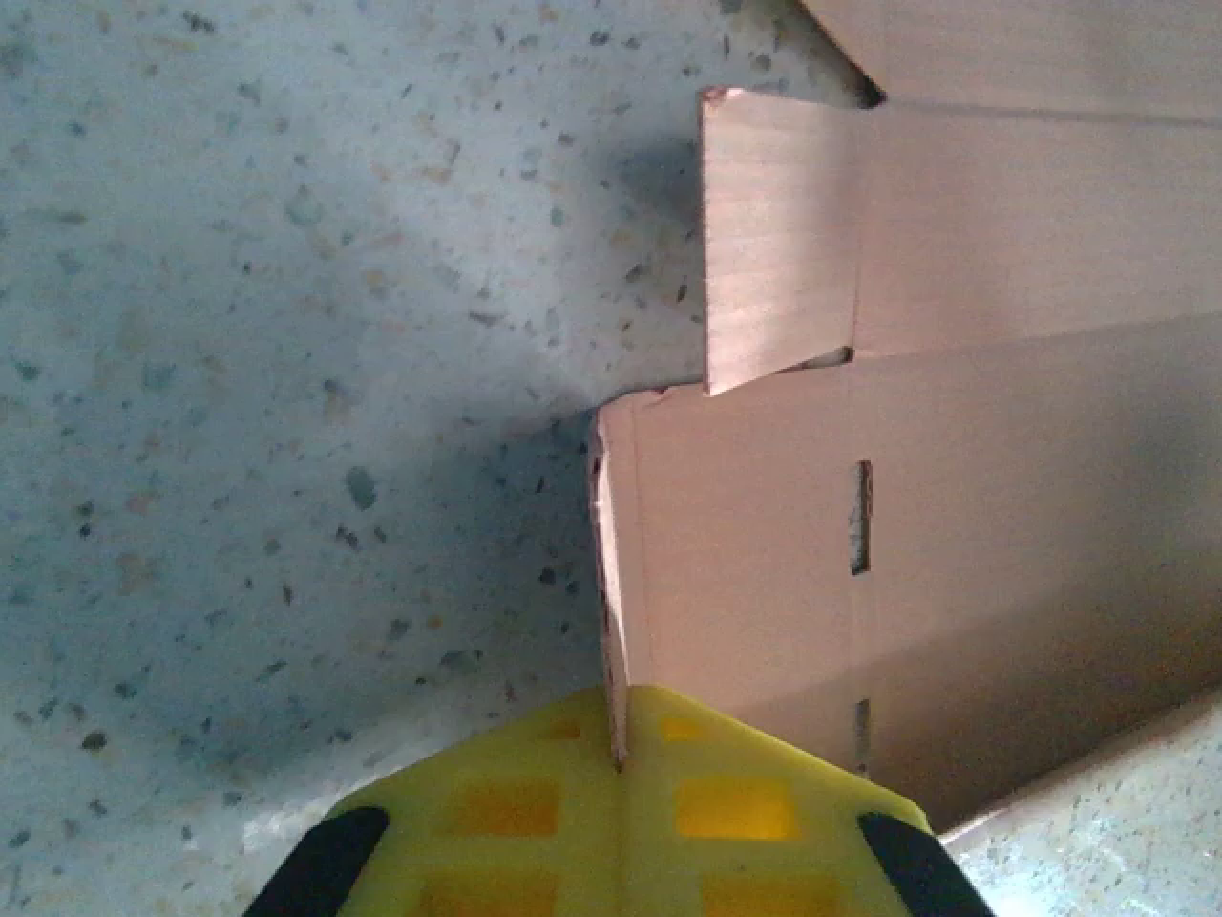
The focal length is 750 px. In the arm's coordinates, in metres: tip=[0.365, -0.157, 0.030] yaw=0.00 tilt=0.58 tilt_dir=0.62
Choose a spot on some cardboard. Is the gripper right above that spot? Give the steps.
Cardboard: at (1012, 277)
Going straight down, the gripper lands at: (558, 669)
Offset right in the picture ≈ 0.090 m
Offset up in the picture ≈ 0.060 m
Picture right, in the arm's axes = (cos(yaw), sin(yaw)) = (cos(0.00), sin(0.00)) = (1.000, 0.000)
Picture up, in the arm's axes = (-sin(yaw), cos(yaw)) = (0.000, 1.000)
Move = offset right × picture right + offset up × picture up = 0.090 × (1.000, 0.000) + 0.060 × (0.000, 1.000) = (0.090, 0.060) m
New position = tip + move = (0.365, -0.157) + (0.090, 0.060) = (0.455, -0.097) m
Distance to move = √(0.090² + 0.060²) = 0.108 m
Lined up (within 0.02 m)? 0.108 ≥ 0.02, so no
